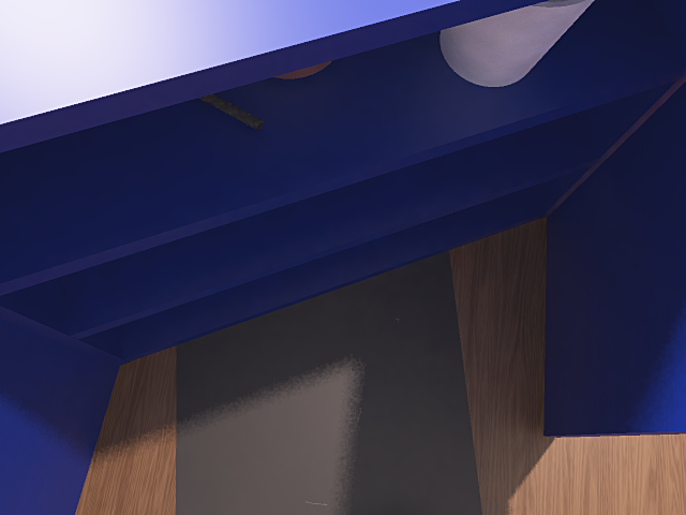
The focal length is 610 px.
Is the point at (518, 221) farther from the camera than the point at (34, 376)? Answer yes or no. yes
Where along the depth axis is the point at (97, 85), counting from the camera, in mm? ~224 mm
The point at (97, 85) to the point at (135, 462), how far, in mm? ~459 mm
